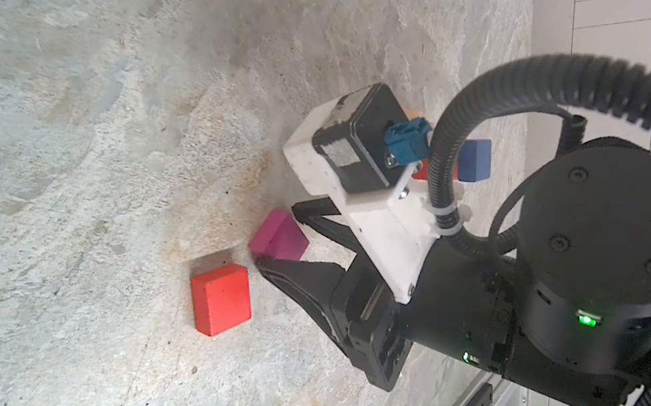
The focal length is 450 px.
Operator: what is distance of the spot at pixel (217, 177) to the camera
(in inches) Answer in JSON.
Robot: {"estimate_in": 10.5}
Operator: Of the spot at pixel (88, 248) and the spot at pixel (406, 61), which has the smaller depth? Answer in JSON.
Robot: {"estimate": "spot at pixel (88, 248)"}
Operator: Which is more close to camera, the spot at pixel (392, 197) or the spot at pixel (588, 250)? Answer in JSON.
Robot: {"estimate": "spot at pixel (588, 250)"}
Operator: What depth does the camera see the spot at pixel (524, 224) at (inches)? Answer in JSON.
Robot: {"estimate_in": 5.6}
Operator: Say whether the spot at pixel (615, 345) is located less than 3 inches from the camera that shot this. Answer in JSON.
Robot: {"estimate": false}
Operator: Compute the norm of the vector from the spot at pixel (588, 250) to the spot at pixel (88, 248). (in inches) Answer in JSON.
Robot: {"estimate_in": 8.3}
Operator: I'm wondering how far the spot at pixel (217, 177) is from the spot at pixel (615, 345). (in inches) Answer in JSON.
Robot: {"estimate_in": 8.4}
